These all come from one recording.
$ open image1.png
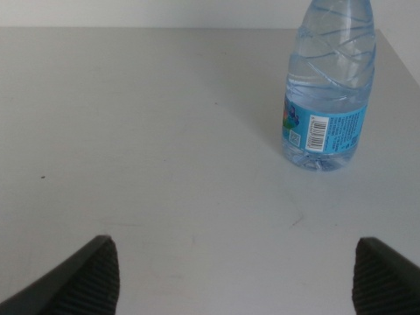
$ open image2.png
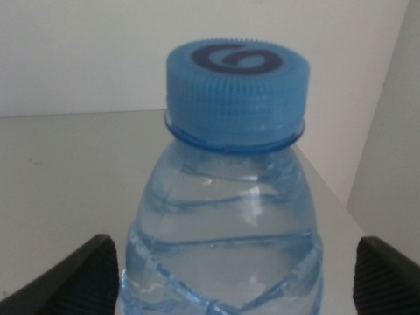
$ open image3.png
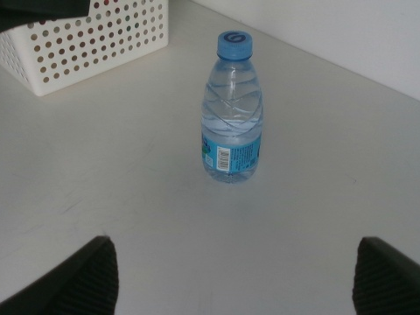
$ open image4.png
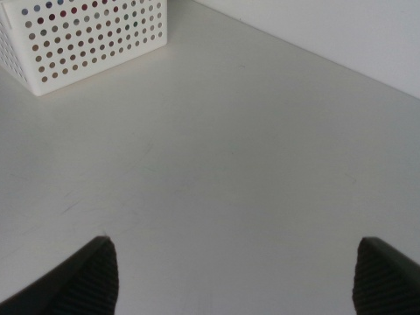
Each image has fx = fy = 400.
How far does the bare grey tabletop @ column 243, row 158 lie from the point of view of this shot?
48.6 cm
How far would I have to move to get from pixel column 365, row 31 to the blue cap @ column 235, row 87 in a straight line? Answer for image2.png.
17.2 cm
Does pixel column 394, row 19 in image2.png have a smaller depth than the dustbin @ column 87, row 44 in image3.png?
yes
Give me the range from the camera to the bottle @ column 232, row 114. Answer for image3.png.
39.0 cm
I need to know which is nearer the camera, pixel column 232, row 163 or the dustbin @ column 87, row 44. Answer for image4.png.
pixel column 232, row 163
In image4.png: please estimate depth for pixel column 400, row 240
39.9 cm
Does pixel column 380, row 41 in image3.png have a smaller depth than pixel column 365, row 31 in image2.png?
no
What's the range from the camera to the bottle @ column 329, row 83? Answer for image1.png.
29.1 cm
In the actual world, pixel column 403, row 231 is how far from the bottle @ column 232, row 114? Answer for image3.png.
21.4 cm
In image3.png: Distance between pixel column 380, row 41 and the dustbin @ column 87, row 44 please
43.1 cm
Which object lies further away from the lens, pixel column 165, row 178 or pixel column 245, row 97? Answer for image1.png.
pixel column 245, row 97
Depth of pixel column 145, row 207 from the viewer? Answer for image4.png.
42.9 cm
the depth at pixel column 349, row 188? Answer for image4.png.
44.9 cm
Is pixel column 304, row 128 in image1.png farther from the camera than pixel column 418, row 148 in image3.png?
no
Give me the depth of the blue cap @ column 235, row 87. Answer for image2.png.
39.8 cm
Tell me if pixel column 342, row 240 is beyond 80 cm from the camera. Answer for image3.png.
no
